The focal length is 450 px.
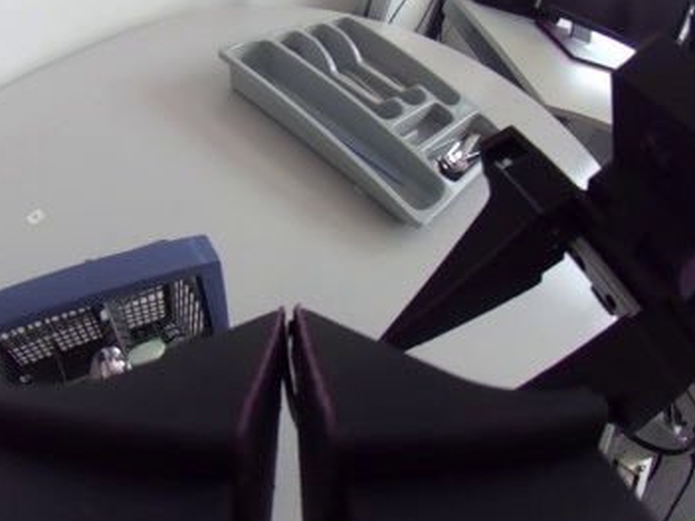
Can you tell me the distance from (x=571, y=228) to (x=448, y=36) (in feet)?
4.618

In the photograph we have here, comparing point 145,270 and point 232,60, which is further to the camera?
point 232,60

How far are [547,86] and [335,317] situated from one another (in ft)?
2.634

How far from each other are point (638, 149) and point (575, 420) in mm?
114

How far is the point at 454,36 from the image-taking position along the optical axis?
4.267 ft

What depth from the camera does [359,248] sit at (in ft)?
1.593

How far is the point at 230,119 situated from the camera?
55.0 centimetres

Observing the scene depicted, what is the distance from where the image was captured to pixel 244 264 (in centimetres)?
43.5

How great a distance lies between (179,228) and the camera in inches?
17.16

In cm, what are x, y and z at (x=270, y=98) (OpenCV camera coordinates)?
(-9.6, -20.6, 53.9)

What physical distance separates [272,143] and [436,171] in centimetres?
20.9

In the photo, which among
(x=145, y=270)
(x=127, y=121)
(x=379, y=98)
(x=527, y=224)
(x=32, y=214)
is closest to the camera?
(x=527, y=224)

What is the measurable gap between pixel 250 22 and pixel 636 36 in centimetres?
117.7

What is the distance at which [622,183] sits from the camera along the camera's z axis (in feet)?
0.437

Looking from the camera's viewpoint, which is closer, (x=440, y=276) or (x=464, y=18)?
(x=440, y=276)

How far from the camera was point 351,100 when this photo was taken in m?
0.556

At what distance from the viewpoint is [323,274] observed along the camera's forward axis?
1.492 ft

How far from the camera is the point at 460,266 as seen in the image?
6.07 inches

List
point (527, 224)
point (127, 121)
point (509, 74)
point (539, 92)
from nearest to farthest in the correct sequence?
point (527, 224) → point (127, 121) → point (539, 92) → point (509, 74)

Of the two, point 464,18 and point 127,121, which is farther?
point 464,18

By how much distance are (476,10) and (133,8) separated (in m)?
0.902

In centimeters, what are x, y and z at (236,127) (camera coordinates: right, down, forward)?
(-14.0, -16.9, 54.3)

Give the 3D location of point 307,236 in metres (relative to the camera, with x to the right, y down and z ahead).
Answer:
(-0.042, -0.025, 0.476)
